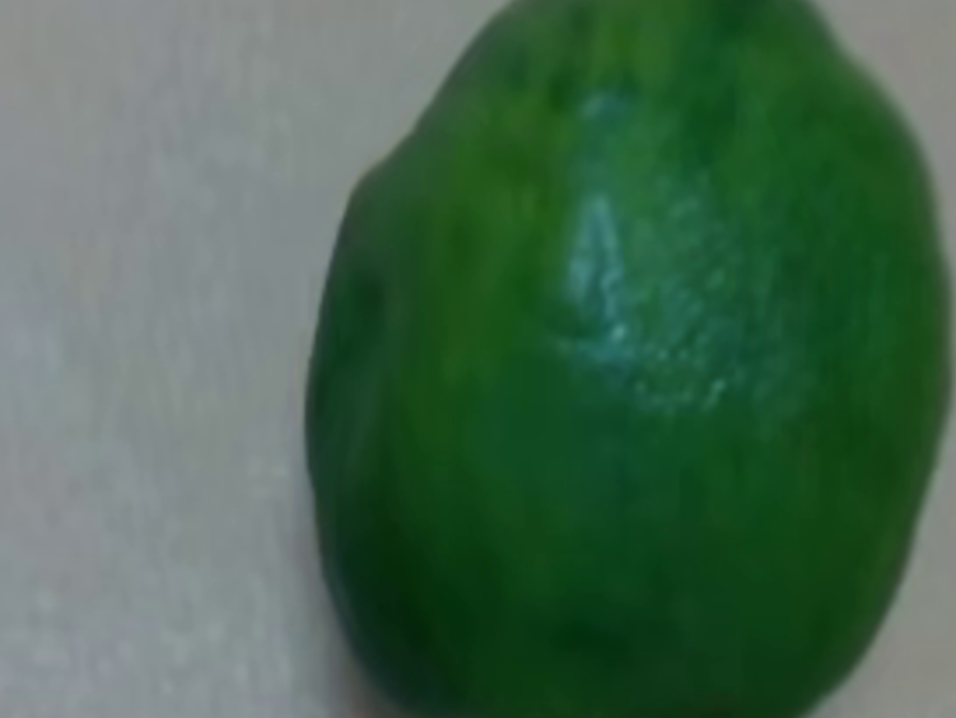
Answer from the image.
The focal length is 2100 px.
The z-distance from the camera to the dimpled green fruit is 183 mm.
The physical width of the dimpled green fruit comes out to 64 mm.
